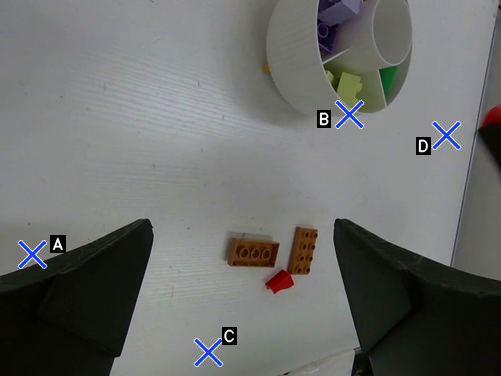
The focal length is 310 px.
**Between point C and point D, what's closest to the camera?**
point C

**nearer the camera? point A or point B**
point A

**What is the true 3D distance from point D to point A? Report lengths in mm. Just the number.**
678

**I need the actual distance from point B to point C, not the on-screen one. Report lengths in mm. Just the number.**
308

